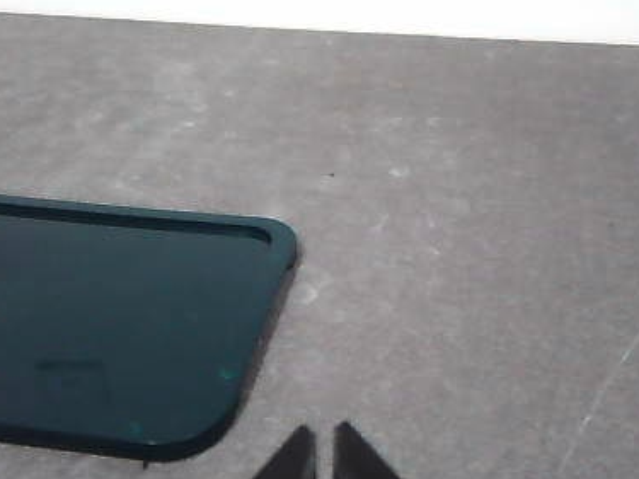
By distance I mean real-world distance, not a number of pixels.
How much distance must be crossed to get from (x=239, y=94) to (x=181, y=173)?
0.134 metres

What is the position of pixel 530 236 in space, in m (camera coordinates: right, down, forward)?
(0.111, -0.002, 0.403)

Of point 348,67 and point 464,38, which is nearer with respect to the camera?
point 348,67

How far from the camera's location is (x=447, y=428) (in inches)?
11.19

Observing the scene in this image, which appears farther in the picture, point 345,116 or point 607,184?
point 345,116

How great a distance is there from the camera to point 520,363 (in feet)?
1.036

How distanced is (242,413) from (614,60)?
1.612ft

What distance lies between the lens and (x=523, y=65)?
0.632 m

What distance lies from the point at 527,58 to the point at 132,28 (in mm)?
358

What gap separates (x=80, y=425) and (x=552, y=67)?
0.491 m

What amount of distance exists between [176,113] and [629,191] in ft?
0.996

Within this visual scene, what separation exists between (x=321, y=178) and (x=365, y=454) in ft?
1.184

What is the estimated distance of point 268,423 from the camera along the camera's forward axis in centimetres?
28.7

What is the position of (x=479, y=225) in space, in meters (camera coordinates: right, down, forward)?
(0.086, -0.007, 0.412)

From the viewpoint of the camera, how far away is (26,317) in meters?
0.337

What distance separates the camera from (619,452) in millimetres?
275

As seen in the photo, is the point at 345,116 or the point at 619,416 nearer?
the point at 619,416

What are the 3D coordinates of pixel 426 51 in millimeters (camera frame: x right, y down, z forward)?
(92, -160, 663)

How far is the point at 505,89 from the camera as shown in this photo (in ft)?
1.923

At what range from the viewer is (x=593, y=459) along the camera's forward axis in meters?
0.271

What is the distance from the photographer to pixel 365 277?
0.371m

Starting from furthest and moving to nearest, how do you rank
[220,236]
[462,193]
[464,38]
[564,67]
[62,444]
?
[464,38] > [564,67] > [462,193] > [220,236] > [62,444]

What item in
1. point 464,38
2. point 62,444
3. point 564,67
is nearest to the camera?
point 62,444
